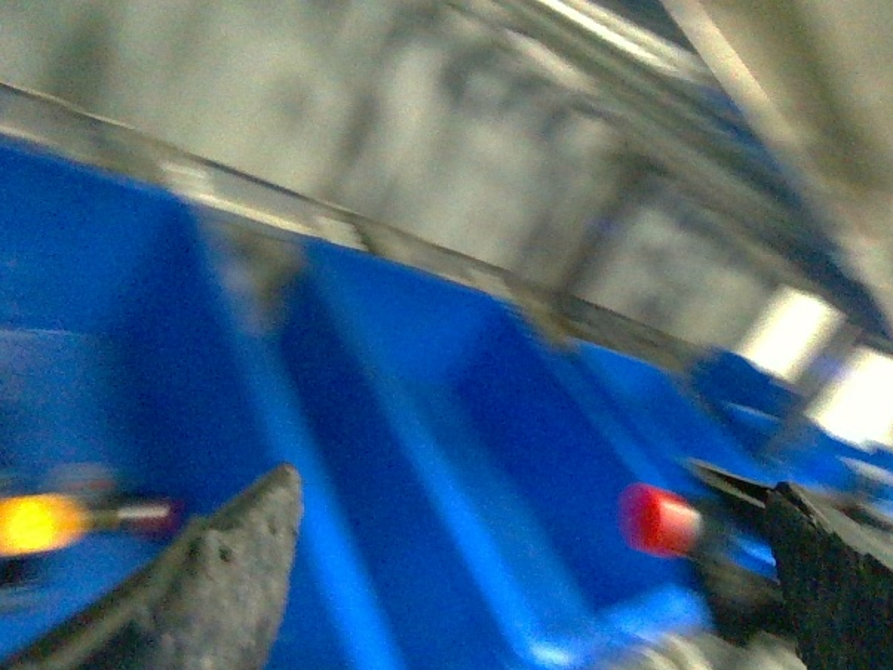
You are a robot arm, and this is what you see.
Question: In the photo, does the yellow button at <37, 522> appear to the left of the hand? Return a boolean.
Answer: True

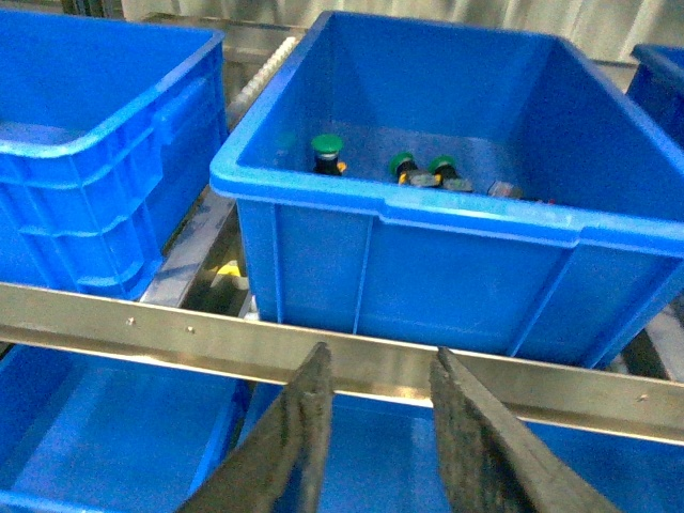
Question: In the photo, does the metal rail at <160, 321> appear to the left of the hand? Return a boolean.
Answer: True

